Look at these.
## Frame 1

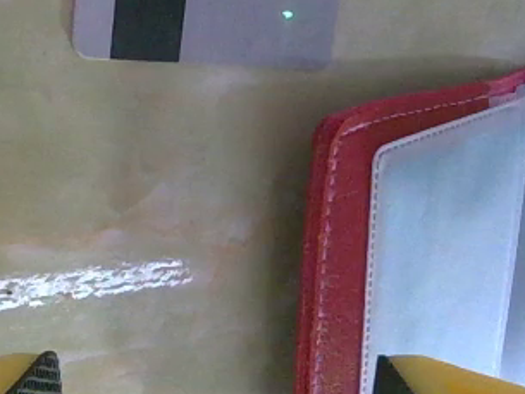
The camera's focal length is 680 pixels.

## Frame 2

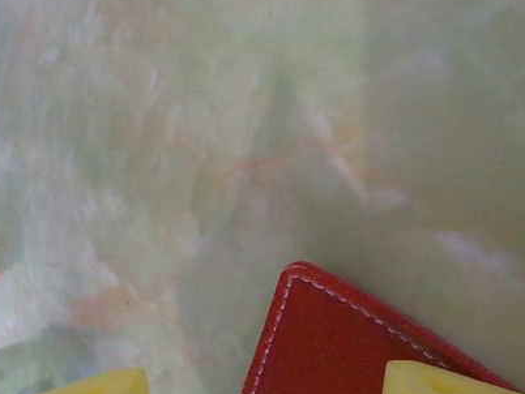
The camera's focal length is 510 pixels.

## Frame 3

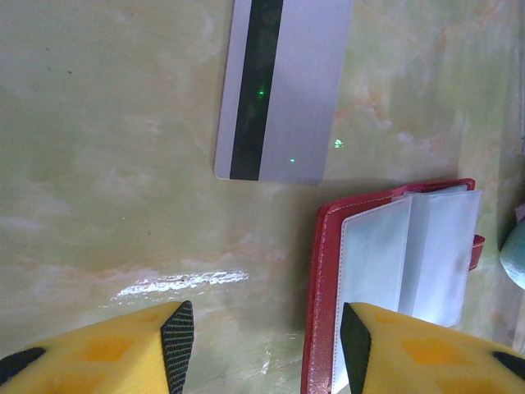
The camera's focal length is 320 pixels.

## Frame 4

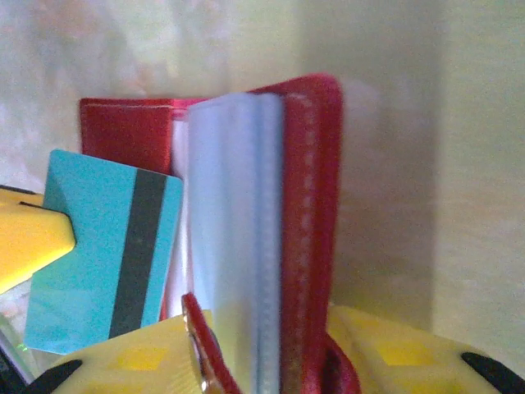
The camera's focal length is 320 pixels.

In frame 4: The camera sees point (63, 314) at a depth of 0.130 m.
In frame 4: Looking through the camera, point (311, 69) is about 0.088 m away.
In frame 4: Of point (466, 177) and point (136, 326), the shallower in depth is point (466, 177).
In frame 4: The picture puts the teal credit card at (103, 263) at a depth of 0.128 m.
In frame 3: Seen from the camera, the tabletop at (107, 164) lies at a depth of 0.092 m.
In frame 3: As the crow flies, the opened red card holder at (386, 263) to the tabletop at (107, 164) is 0.137 m.
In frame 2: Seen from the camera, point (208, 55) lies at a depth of 0.151 m.
